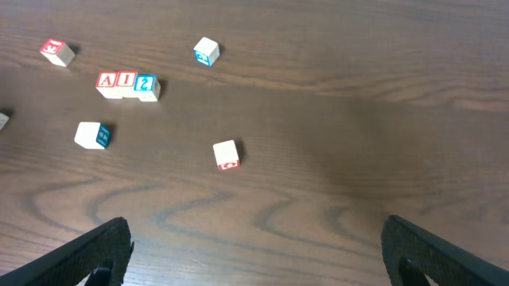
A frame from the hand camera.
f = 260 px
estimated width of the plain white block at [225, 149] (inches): 1.2
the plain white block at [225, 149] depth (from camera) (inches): 14.1
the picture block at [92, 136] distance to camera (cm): 36.6
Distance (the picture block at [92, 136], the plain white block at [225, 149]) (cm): 19.2
